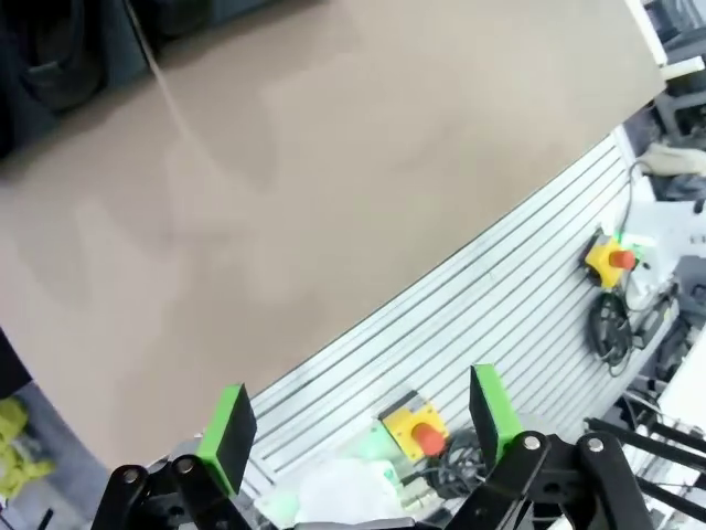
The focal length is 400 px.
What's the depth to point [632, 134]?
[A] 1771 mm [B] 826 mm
[A]
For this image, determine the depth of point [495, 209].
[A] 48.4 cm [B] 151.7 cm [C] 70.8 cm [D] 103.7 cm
[A]
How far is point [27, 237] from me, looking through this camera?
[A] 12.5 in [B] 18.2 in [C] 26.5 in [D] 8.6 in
[A]
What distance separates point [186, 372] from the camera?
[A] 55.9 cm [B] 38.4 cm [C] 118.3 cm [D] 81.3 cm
[B]
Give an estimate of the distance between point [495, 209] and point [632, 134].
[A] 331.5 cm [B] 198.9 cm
[B]
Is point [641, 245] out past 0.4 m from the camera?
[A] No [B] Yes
[B]
